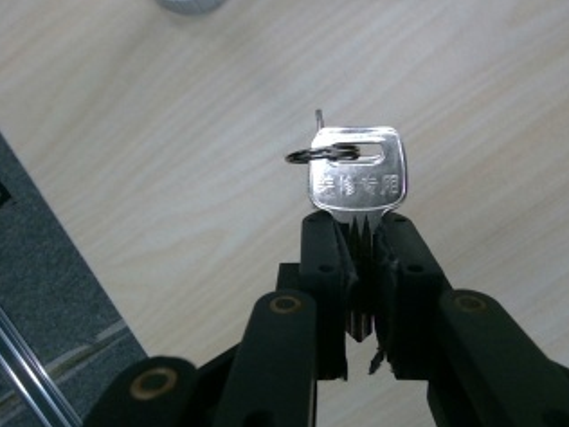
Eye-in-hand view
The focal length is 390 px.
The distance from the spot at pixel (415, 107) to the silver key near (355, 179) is 0.128 m.
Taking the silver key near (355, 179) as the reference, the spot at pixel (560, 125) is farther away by 0.092 m.
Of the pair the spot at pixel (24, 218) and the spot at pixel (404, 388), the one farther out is the spot at pixel (24, 218).
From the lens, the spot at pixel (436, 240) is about 0.215 m away.
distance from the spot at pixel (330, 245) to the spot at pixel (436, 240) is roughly 0.146 m
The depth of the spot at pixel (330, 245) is 0.090 m.
